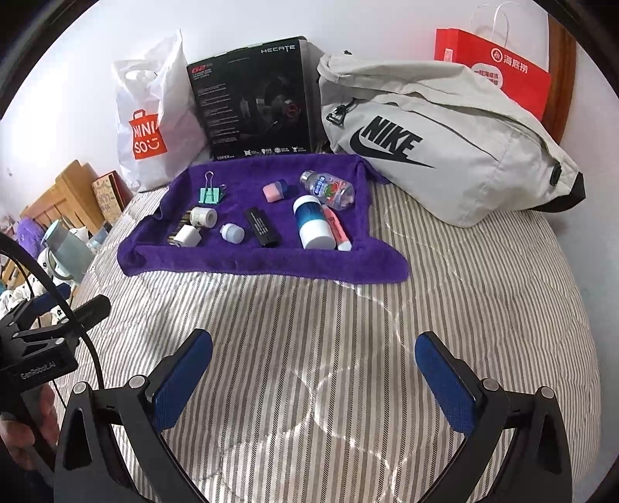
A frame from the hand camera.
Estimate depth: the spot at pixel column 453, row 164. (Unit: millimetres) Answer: 228mm.
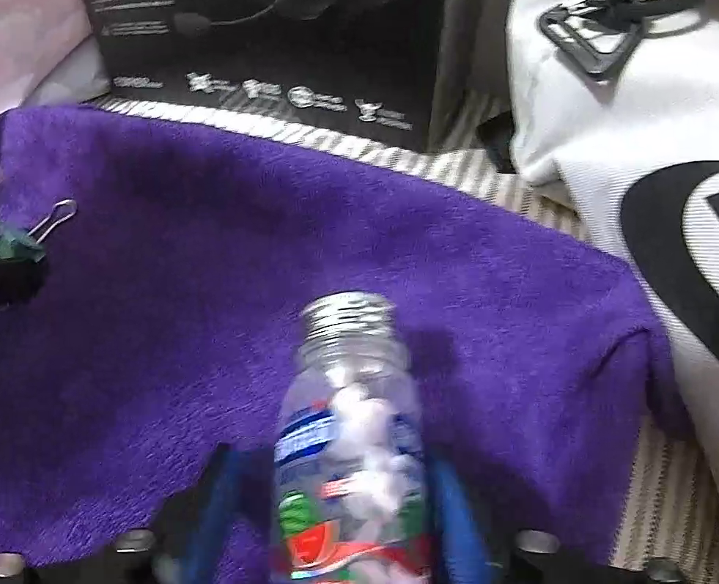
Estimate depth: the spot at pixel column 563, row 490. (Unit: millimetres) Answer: 100mm.
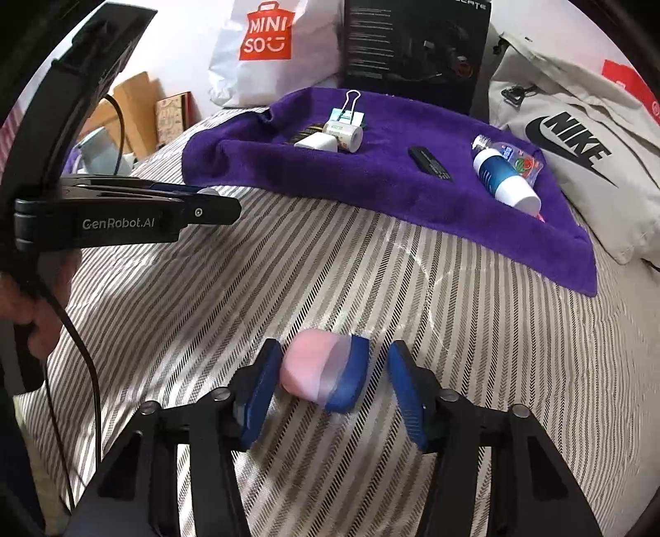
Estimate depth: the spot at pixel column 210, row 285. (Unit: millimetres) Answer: 146mm.
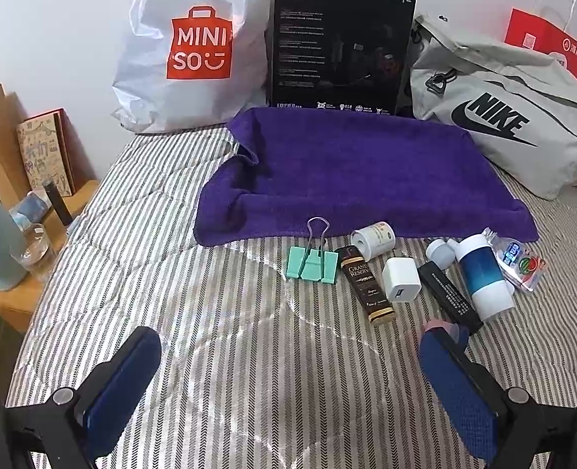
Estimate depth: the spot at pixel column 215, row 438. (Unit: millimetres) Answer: 169mm.
